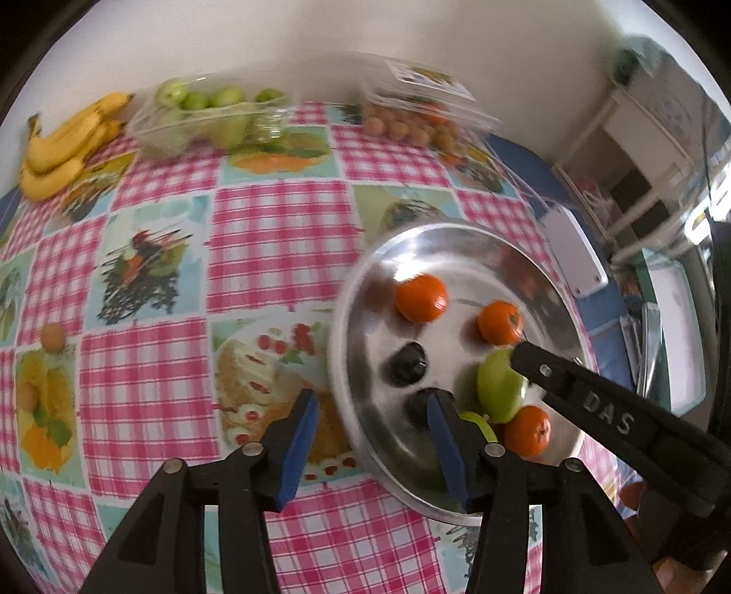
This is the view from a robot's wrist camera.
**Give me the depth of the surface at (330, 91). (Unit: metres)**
Around 0.300 metres.

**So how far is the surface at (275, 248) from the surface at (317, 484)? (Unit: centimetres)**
Around 17.0 centimetres.

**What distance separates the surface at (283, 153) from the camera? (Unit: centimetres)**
Around 24.3 centimetres.

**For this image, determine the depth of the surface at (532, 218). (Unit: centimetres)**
Around 31.4 centimetres.

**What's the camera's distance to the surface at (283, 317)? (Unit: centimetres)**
Around 18.6 centimetres.

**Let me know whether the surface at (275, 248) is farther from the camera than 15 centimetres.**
Yes.

